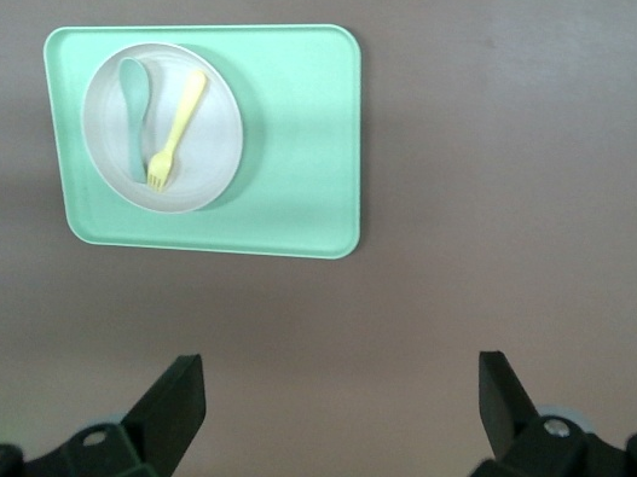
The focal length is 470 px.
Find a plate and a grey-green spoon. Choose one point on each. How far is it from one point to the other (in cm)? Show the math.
Plate: pixel (207, 157), depth ≈ 55.8 cm
Grey-green spoon: pixel (134, 81), depth ≈ 54.1 cm
Offset in the image plane ≈ 11.8 cm
Depth offset = 55.8 − 54.1 = 1.7 cm
Straight-line distance = √(offset in the image plane² + depth offset²) = √(11.8² + 1.7²) = 11.9 cm
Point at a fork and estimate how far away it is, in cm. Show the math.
Location: (161, 162)
Edges: (151, 187), (199, 70)
Apparent span = √((199 − 151)² + (187 − 70)²) = 126 px
Physical span ≈ 15.6 cm
Distance = focal length × physical span ÷ apparent span = 470 × 15.6 ÷ 126 = 58.2 cm
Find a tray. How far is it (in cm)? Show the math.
Location: (290, 199)
Edges: (202, 27), (202, 250)
Apparent span = 250 − 27 = 223 px
Physical span ≈ 26.9 cm
Distance = focal length × physical span ÷ apparent span = 470 × 26.9 ÷ 223 = 56.7 cm
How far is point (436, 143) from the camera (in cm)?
52.3
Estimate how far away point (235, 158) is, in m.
0.552
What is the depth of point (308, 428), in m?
0.627
